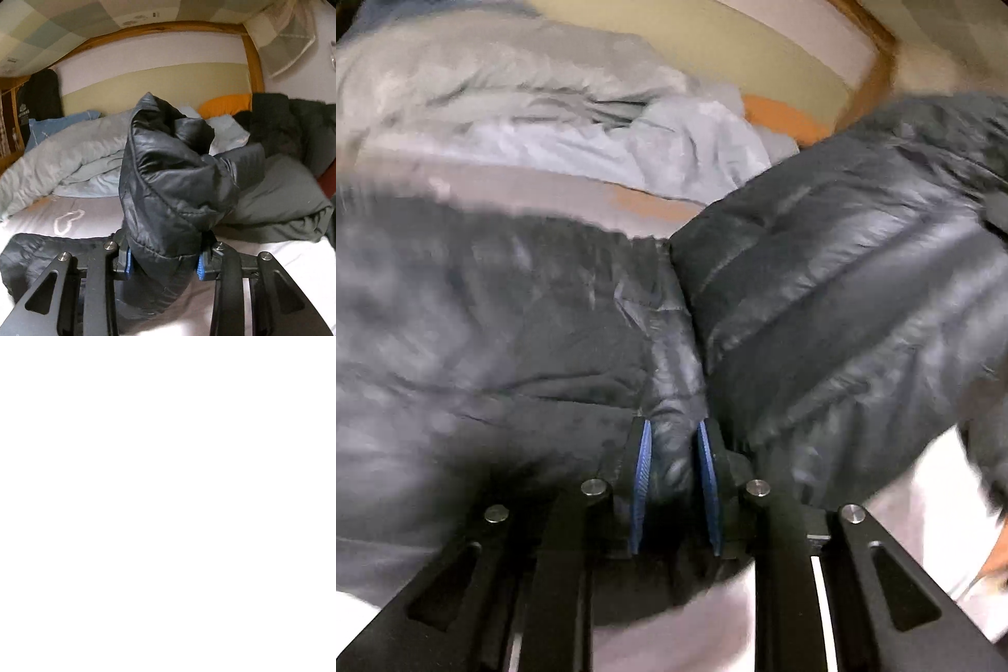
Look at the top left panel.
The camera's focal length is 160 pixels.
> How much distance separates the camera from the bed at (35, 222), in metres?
0.424 metres
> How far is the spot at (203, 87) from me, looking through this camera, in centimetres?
100.0 centimetres
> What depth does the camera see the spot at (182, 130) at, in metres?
0.108 metres
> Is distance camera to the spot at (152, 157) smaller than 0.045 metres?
No
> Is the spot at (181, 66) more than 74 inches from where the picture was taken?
No
